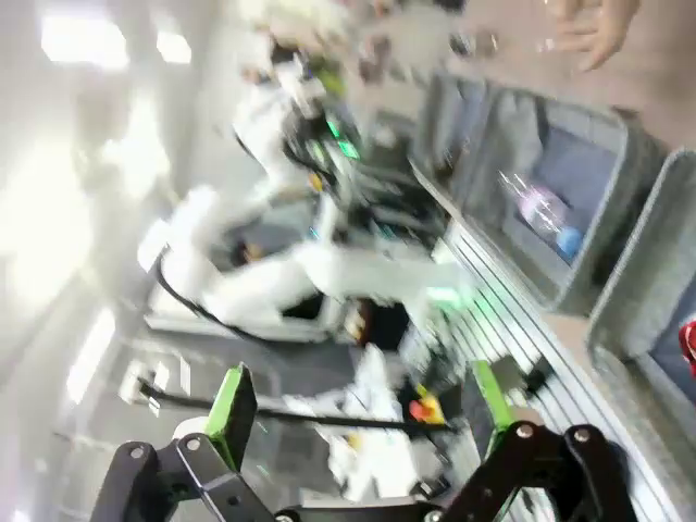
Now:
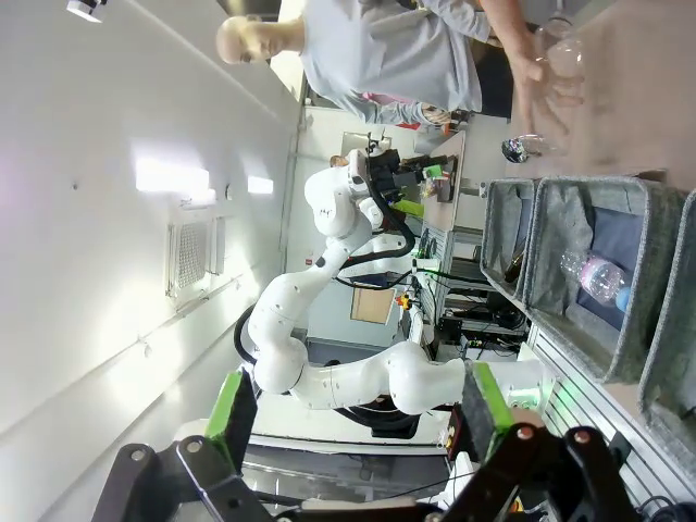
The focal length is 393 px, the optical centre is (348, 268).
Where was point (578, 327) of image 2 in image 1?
[514, 243]
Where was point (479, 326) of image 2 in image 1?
[393, 219]
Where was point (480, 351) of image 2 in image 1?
[390, 242]
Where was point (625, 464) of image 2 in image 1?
[545, 387]
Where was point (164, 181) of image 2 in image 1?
[79, 52]
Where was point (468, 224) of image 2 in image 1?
[392, 109]
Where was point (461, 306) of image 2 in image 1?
[376, 195]
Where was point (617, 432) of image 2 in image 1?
[539, 353]
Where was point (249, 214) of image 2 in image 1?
[164, 86]
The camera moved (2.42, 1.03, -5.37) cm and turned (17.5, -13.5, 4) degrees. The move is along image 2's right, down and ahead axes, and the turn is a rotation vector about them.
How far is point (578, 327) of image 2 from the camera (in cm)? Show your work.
Match in image 1: (514, 243)
Lens distortion: too large to triangulate
Depth ≈ 53.4 cm
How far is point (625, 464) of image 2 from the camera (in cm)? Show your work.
Match in image 1: (545, 387)
Lens distortion: too large to triangulate
Depth ≈ 50.3 cm
